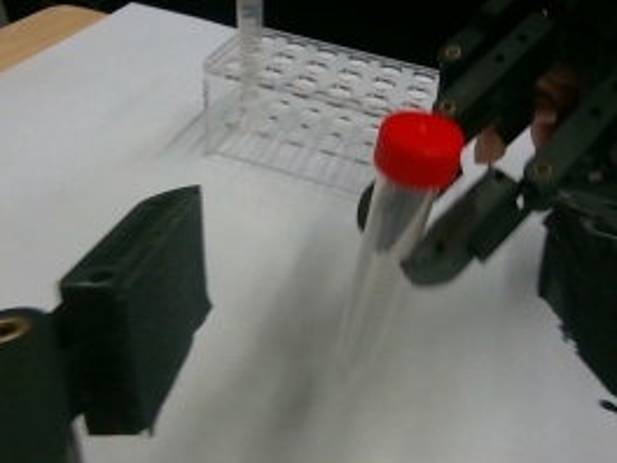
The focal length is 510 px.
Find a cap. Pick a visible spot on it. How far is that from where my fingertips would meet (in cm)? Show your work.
Where the fingertips would meet: pixel (373, 233), depth ≈ 11.2 cm
Cap: pixel (421, 139), depth ≈ 12.0 cm
Forward = object depth − fingertip depth = 12.0 − 11.2 = 0.8 cm
Right of the fingertips ≈ 1.2 cm
Down from the fingertips ≈ -2.2 cm
Straight-line distance = √(forward² + right² + down²) = √(0.8² + 1.2² + (-2.2)²) = 2.6 cm
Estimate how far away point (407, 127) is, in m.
0.123
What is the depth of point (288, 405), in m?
0.235
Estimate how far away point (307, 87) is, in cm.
32.7
